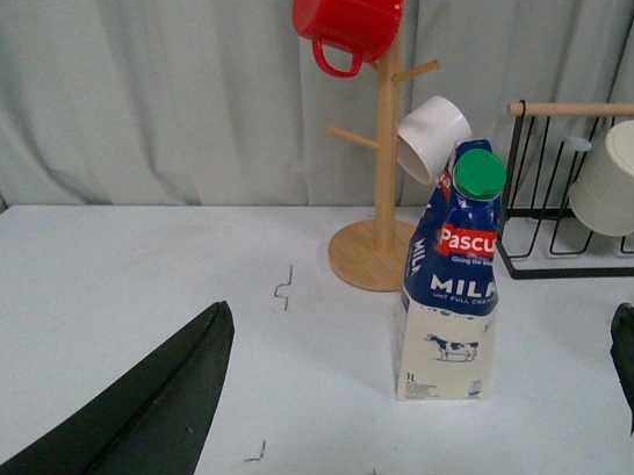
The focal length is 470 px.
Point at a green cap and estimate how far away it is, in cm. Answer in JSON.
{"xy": [478, 170], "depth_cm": 28.6}
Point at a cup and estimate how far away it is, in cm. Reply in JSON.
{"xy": [346, 9], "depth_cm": 35.7}
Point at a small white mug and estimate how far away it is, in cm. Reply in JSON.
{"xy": [625, 178], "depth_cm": 42.4}
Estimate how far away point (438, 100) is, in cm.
48.6
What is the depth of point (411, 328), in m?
0.336
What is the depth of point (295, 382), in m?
0.393
